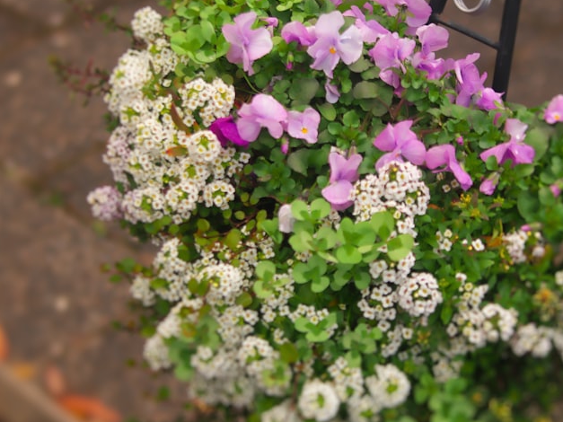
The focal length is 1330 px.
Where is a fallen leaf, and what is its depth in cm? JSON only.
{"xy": [90, 409], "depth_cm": 104.8}
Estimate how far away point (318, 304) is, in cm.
71.3
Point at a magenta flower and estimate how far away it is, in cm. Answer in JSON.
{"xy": [246, 40], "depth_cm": 68.4}
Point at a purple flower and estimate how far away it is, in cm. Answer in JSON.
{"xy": [334, 43], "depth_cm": 68.6}
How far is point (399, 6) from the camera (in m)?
0.71
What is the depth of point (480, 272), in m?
0.72
